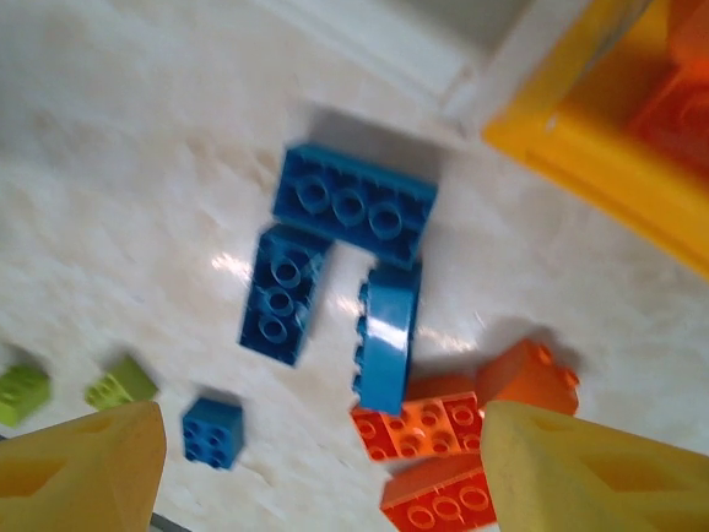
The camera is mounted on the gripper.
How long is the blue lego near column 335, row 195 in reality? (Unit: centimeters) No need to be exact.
~6 centimetres
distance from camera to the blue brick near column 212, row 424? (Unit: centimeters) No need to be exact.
~27 centimetres
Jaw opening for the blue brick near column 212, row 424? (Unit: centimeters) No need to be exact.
~4 centimetres
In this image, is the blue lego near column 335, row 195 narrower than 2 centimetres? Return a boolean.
false
